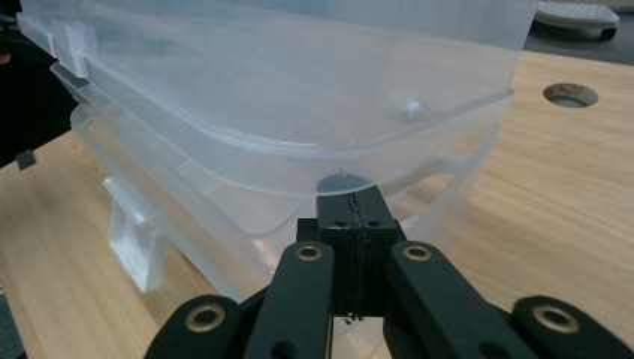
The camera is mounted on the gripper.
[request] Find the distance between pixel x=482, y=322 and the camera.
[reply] Roughly 5cm.
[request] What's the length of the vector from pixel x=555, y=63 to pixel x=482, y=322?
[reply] Roughly 47cm.
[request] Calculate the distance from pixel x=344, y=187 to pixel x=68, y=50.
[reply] Roughly 26cm.
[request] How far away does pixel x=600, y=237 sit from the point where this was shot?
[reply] Roughly 24cm.
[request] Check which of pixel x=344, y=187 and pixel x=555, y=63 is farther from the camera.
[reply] Pixel x=555, y=63.
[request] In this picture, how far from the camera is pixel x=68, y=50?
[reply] Roughly 24cm.
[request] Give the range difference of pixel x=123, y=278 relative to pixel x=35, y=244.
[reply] Roughly -5cm.
